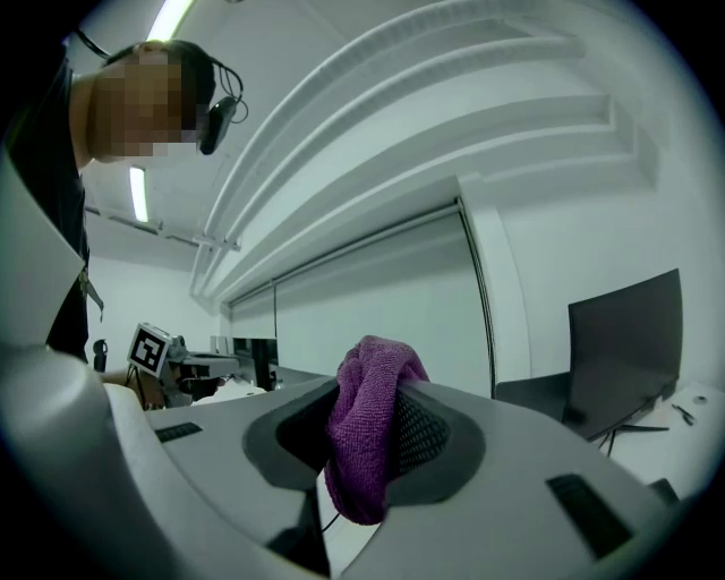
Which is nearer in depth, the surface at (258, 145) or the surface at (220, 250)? The surface at (258, 145)
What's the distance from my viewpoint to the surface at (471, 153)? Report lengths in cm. About 56.8 cm
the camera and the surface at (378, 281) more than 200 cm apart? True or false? False
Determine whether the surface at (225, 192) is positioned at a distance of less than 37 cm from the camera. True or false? False
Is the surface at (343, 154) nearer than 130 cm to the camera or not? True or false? True
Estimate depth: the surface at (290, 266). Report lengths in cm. About 140.4 cm
